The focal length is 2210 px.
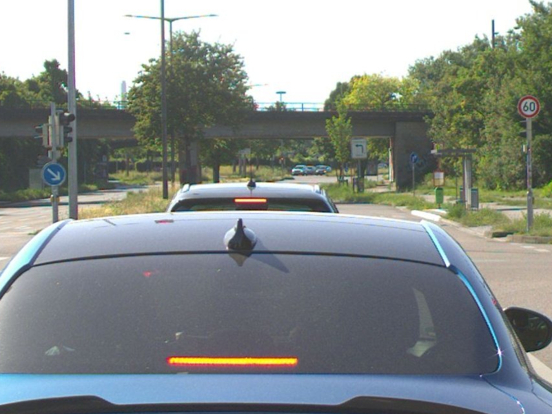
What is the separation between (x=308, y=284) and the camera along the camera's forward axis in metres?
5.14

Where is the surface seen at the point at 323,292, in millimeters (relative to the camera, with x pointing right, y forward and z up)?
(113, 5215, -201)

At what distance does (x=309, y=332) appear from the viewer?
5121 millimetres

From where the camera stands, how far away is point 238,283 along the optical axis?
465 centimetres

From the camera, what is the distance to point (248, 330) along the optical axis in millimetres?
4828

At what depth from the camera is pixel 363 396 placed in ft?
16.1

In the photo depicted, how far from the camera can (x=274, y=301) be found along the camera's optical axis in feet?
17.4

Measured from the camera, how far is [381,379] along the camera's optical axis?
15.6 ft

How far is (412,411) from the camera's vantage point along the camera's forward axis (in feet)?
15.5

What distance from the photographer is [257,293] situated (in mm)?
5259

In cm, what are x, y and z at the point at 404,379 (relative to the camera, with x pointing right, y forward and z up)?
(29, 493, -38)

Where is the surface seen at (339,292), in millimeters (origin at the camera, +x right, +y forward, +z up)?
(152, 5248, -203)
